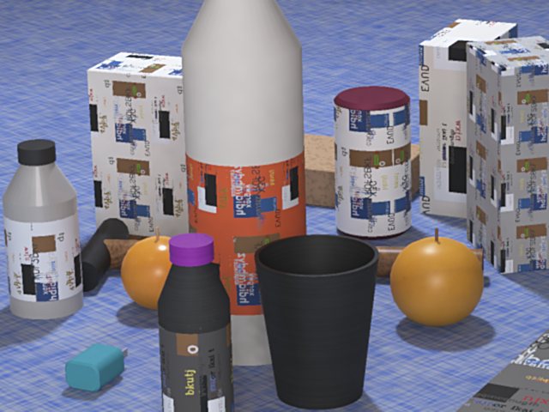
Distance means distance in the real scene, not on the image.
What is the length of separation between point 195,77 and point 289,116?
0.07m

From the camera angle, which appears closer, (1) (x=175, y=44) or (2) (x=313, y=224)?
(2) (x=313, y=224)

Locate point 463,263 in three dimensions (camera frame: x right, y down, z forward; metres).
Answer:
(0.144, 0.043, 1.623)

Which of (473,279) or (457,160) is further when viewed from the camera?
(457,160)

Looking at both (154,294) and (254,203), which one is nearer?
(254,203)

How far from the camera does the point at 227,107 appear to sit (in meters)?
1.53

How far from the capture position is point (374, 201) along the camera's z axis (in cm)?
183.0

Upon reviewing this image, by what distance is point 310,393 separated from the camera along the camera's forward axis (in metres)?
1.50

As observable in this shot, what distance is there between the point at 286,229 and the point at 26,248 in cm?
23.0

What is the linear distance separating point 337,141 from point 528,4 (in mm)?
895

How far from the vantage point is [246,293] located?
156.9 centimetres

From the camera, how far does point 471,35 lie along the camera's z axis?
6.180ft

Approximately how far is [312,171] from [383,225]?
0.12 meters

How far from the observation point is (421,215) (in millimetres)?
1906

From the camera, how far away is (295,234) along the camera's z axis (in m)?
1.57

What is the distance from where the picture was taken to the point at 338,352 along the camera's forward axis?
1490 millimetres

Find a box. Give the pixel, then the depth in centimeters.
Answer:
(509, 152), 172.4 centimeters

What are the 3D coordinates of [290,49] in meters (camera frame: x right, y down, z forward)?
(0.011, -0.112, 1.533)
